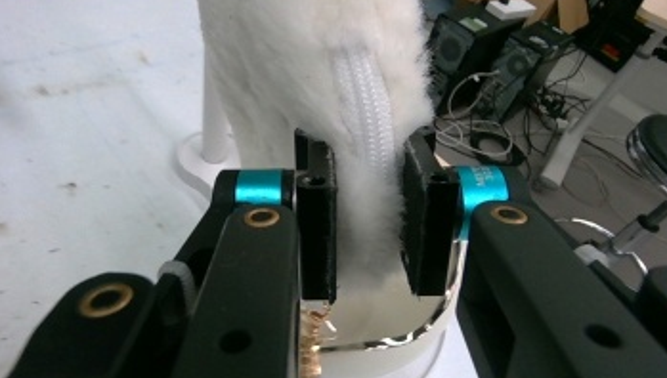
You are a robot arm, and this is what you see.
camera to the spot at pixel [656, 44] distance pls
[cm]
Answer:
130.5
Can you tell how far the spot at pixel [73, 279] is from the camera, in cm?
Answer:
26.1
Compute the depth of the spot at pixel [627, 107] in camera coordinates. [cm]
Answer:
197.0
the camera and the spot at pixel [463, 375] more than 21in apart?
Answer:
no
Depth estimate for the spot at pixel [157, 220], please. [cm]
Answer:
30.2
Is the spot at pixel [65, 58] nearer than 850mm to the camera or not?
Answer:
yes
